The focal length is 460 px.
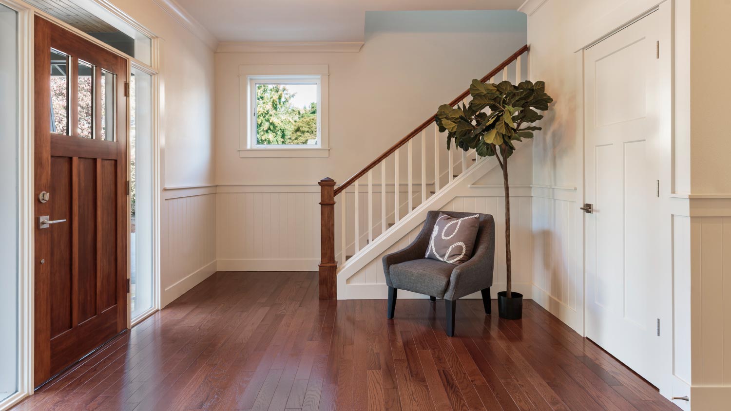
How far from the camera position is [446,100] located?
18.4 feet

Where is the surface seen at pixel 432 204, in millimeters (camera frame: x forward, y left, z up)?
(4348, -622, 11)

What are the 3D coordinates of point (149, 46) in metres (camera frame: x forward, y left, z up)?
(3.94, 1.83, 1.34)

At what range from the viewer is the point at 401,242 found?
14.4ft

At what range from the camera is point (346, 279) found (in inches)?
173

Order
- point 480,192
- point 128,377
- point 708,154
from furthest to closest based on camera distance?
1. point 480,192
2. point 128,377
3. point 708,154

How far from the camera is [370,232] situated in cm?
441

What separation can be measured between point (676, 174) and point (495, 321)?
6.05 feet

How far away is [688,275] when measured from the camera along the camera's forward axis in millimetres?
2211

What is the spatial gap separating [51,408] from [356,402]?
1492 mm

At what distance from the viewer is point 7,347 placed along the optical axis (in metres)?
2.41

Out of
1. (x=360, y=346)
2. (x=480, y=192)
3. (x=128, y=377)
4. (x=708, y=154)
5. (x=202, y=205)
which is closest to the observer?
(x=708, y=154)

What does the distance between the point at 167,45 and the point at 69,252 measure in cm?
219

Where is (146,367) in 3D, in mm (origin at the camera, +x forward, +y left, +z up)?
(2770, 1302, -968)

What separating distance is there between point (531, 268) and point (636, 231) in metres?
1.72

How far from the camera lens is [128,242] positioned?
3.59 m

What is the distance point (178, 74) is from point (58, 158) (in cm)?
199

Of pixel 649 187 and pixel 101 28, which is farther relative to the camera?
pixel 101 28

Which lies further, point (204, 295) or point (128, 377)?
point (204, 295)

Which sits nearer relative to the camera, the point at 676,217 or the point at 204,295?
the point at 676,217

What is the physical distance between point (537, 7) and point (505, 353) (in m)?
3.04

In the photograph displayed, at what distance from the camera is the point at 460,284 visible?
342cm

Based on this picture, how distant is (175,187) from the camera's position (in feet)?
14.3
